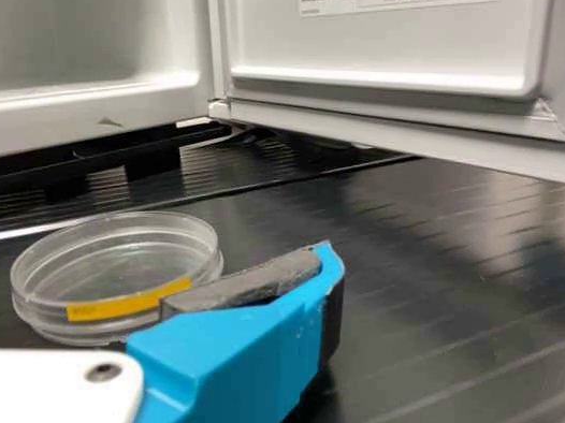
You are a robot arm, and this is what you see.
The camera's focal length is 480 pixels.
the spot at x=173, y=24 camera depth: 447 mm
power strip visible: no
